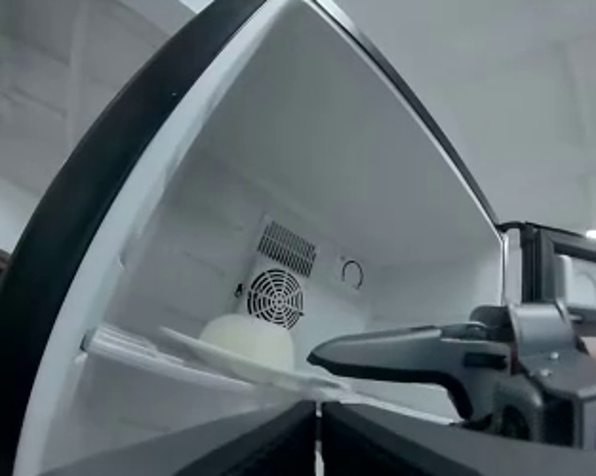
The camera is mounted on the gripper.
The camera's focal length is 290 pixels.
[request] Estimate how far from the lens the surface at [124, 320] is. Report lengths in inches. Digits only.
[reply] 9.8
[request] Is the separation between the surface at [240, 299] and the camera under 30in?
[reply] yes
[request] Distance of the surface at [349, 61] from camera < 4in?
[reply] no
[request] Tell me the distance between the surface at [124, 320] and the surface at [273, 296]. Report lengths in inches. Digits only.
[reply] 6.5
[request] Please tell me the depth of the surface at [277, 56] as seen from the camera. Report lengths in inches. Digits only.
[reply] 8.0
